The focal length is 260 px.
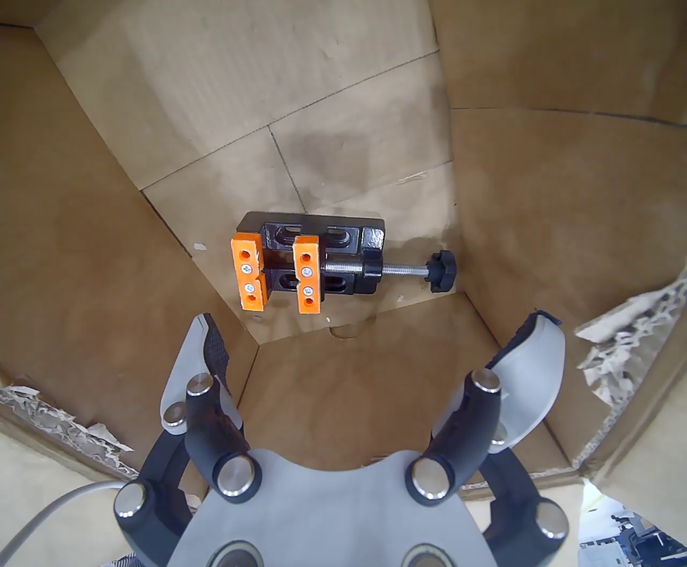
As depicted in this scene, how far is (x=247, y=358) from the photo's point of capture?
259mm

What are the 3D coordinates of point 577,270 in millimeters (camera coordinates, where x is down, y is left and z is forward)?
(-7, -81, 86)

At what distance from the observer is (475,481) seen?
12.9 centimetres

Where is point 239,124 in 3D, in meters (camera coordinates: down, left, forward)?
(-0.110, 0.067, 0.168)

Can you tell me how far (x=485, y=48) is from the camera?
9.5 centimetres

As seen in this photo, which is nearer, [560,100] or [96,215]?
[560,100]

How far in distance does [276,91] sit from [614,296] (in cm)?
19.3

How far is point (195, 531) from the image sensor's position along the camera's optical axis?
53 millimetres

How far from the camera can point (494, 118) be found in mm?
108

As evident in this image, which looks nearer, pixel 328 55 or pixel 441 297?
pixel 328 55

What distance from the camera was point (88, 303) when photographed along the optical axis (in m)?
0.140

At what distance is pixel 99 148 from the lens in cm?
16.5

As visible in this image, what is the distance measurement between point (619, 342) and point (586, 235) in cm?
3.3

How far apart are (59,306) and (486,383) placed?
194mm

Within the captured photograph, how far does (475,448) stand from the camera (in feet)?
0.217

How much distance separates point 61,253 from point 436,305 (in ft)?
0.857

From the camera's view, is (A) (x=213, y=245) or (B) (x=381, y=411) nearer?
(B) (x=381, y=411)
